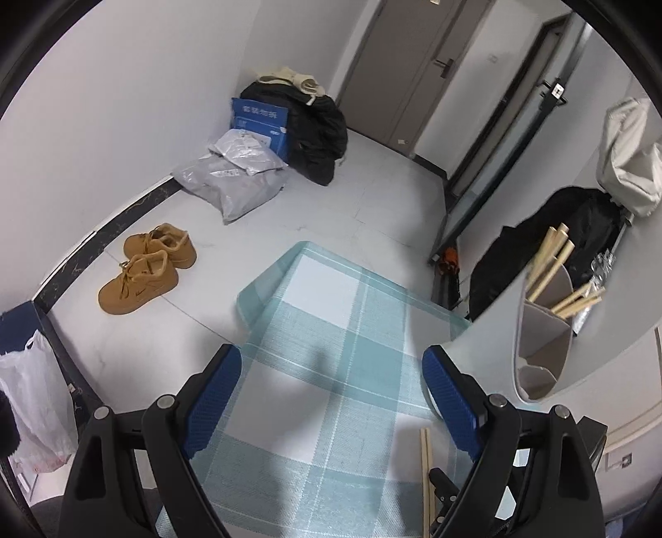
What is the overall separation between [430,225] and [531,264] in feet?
4.447

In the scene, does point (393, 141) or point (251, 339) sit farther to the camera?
point (393, 141)

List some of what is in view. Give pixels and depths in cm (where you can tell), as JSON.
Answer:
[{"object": "white plastic bag", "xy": [33, 397]}, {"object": "blue box", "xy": [261, 120], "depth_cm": 93.6}]

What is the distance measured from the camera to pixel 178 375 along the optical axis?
0.522 metres

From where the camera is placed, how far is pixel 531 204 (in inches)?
26.31

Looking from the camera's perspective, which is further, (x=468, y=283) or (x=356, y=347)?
(x=468, y=283)

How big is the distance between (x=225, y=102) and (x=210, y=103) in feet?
0.305

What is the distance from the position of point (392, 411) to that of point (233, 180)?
0.908 metres

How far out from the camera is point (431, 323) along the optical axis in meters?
0.316

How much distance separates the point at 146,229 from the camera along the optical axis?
0.724 metres

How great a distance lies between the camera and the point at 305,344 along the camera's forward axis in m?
0.237

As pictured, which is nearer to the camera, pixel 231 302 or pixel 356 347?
pixel 356 347

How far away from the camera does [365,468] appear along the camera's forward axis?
0.179 meters

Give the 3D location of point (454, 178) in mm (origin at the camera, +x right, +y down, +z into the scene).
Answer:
(1047, -882, 1848)

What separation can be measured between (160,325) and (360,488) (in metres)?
0.637

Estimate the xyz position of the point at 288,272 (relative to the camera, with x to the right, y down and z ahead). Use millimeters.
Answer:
(-46, -11, 282)

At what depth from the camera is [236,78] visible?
781mm

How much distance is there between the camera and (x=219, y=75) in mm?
688
